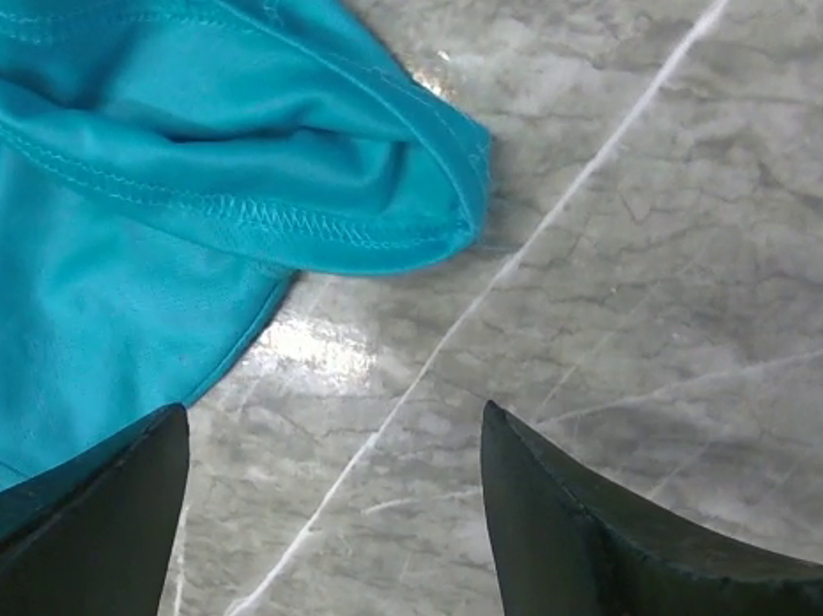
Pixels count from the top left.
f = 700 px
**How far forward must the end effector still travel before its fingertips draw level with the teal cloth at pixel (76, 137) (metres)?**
Approximately 0.076 metres.

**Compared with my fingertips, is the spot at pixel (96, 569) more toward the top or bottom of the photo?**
The spot at pixel (96, 569) is closer to the bottom edge than the fingertips.

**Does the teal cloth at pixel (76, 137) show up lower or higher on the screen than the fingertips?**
The teal cloth at pixel (76, 137) is higher in the frame.

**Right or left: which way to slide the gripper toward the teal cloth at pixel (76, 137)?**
Left, that's it.

